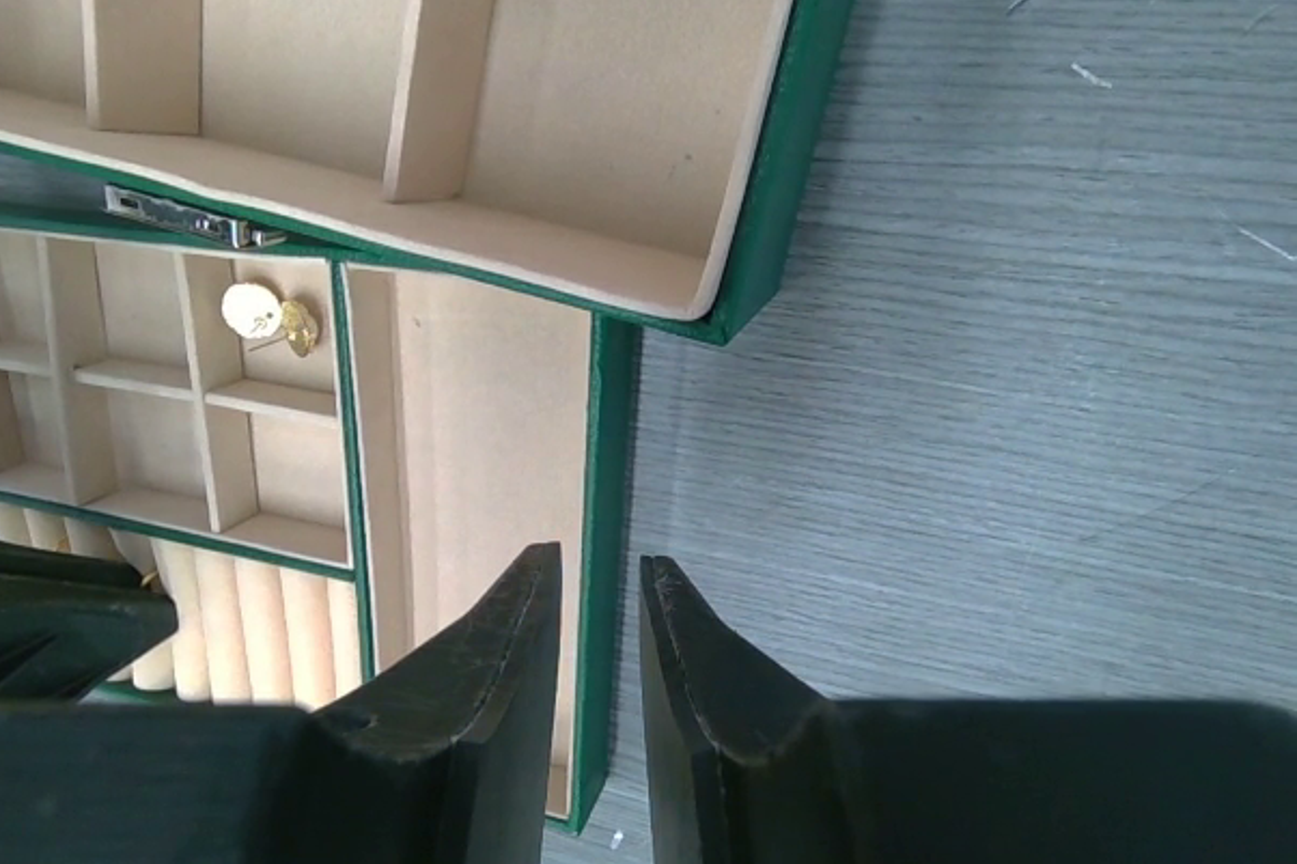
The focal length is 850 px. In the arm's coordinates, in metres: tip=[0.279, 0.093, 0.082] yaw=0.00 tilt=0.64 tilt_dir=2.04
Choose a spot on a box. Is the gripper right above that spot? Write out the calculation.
Box: pixel (345, 490)
Where the gripper would land: (687, 465)
Offset right in the image ≈ -0.085 m
Offset up in the image ≈ -0.009 m
Image right, in the arm's axes = (cos(yaw), sin(yaw)) = (cos(0.00), sin(0.00)) = (1.000, 0.000)
Image up, in the arm's axes = (-sin(yaw), cos(yaw)) = (0.000, 1.000)
Move = offset right * image right + offset up * image up = -0.085 * (1.000, 0.000) + (-0.009) * (0.000, 1.000) = (-0.085, -0.009) m
New position = tip + move = (0.279, 0.093) + (-0.085, -0.009) = (0.194, 0.084) m
Distance to move = sqrt((-0.085)^2 + (-0.009)^2) = 0.085 m
Lined up (within 0.02 m)? 0.085 >= 0.02, so no
